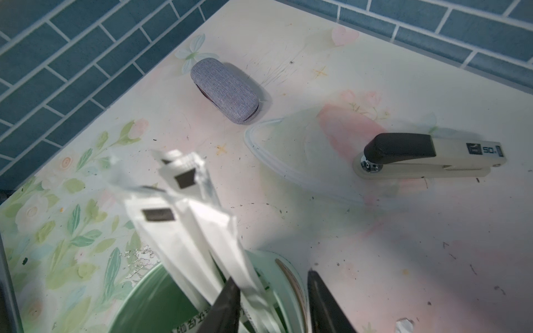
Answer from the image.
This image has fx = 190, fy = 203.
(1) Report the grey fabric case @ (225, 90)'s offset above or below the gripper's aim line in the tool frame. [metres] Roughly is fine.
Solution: 0.06 m up
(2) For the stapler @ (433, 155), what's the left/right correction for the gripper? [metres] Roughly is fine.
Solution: 0.18 m right
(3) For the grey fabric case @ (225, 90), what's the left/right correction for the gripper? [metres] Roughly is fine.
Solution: 0.08 m left
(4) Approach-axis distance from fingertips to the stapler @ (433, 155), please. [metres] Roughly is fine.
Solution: ~0.13 m
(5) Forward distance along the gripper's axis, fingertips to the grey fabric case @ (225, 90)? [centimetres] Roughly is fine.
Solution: ~28 cm
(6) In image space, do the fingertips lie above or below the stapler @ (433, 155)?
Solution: below
